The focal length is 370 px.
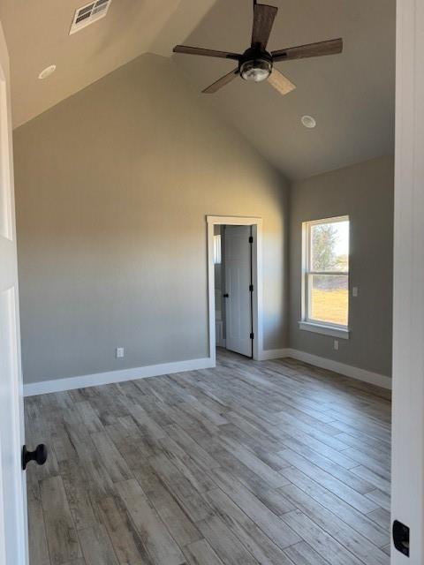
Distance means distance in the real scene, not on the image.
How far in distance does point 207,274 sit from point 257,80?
3052mm

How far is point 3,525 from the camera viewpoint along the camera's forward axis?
2.16ft

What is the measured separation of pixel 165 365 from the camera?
5195 millimetres

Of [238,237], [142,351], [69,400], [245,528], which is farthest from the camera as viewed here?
[238,237]

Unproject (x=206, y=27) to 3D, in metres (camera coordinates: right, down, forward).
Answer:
(-0.06, -2.78, 4.04)

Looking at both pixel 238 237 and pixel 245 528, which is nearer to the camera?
pixel 245 528

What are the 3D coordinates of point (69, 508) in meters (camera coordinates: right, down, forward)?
(-0.92, 1.46, 2.39)

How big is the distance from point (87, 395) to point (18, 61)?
11.3ft

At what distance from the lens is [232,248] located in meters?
6.38

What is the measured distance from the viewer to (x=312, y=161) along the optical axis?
5.24m

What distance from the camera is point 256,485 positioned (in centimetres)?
260

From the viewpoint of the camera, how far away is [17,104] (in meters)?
3.23

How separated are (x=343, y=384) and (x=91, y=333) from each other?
3272 millimetres

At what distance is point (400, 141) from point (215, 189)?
16.0 feet

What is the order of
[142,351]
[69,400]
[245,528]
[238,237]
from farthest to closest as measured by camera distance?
[238,237] > [142,351] > [69,400] > [245,528]

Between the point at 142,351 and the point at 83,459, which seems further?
the point at 142,351

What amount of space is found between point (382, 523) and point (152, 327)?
350 cm

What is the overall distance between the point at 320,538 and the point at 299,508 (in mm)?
262

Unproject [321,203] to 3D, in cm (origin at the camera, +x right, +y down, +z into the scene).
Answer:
(160, -115, 540)

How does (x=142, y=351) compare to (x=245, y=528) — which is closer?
(x=245, y=528)

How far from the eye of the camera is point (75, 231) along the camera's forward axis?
15.0ft

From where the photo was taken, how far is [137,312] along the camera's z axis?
498 centimetres

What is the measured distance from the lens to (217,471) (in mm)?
2787
